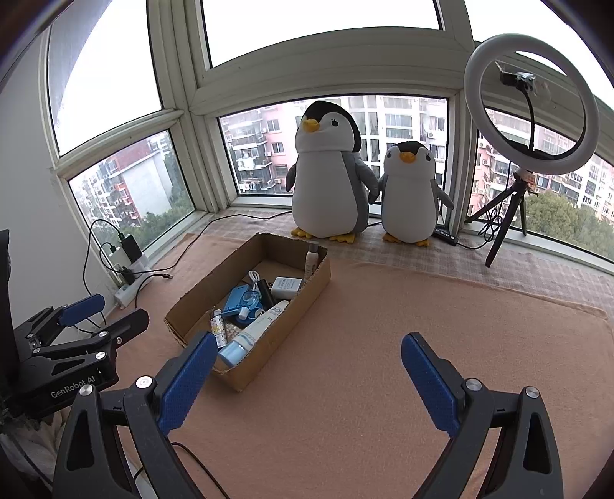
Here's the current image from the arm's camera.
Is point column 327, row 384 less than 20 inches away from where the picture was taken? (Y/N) Y
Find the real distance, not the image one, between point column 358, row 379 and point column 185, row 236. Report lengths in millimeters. I'd say 630 millimeters.
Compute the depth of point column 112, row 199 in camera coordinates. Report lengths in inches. Its depth is about 18.5 inches.
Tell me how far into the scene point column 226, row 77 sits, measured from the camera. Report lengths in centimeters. About 43.6 centimeters from the camera.
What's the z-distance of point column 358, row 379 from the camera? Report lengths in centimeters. Point column 358, row 379 sits about 28.7 centimeters away.
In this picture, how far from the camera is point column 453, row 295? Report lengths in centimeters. 36.0 centimeters or so.
